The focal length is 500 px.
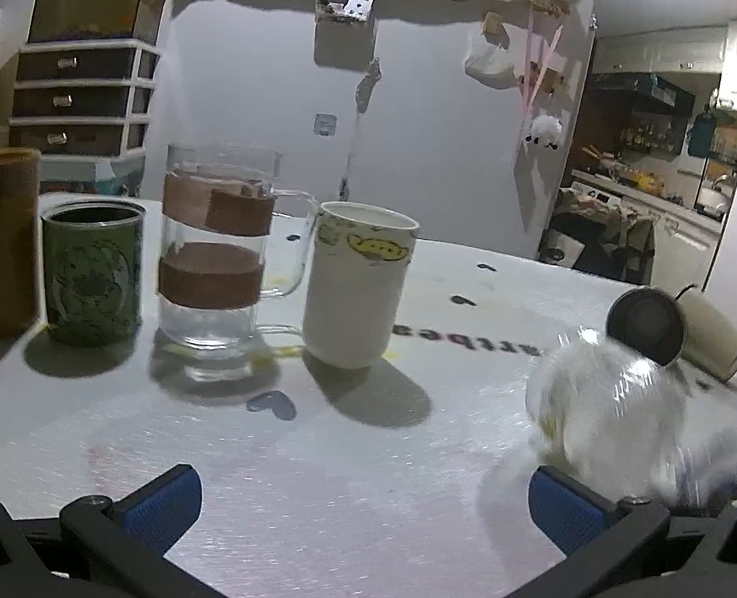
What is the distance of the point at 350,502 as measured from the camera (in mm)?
213

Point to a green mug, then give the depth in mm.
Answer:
(94, 269), 272 mm

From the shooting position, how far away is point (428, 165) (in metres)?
1.290

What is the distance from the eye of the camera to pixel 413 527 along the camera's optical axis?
20.4 cm

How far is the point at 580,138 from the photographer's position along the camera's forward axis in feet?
10.854

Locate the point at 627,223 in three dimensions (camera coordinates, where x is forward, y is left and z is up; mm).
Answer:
(1449, -836, 263)

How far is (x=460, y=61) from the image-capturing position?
46.77 inches

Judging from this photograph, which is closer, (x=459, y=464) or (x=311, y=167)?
(x=459, y=464)

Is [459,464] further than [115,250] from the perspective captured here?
No

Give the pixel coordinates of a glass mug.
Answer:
(216, 275)

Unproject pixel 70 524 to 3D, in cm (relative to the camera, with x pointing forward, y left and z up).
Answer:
(7.4, 5.7, -4.1)

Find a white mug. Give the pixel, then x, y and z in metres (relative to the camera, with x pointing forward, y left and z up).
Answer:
[355, 285], at (0.298, 0.008, 0.008)

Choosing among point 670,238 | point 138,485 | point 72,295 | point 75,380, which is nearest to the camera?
point 138,485

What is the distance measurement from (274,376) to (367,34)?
1.120 meters

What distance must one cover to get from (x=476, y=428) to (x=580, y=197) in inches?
52.15

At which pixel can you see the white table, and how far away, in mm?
[339, 467], 234 mm

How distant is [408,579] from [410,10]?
1.289m

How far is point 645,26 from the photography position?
237.3cm

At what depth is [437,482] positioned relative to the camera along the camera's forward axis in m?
0.236

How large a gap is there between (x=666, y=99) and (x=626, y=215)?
5.914 ft

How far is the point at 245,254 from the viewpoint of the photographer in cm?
30.5
